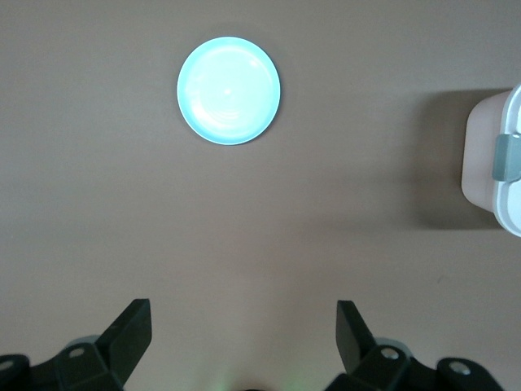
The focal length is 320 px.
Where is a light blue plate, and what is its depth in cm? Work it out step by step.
Location: (229, 90)
Opposite edges: (228, 37), (228, 145)
Size in the image = 145 - 37 = 108 px
Physical size: about 18.9 cm
Distance = focal length * physical size / size in the image = 320 * 18.9 / 108 = 56.0 cm
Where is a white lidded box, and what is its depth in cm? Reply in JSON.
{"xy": [496, 162], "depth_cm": 44.0}
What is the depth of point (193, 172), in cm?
61.1
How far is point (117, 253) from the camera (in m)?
0.65
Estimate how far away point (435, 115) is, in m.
0.57
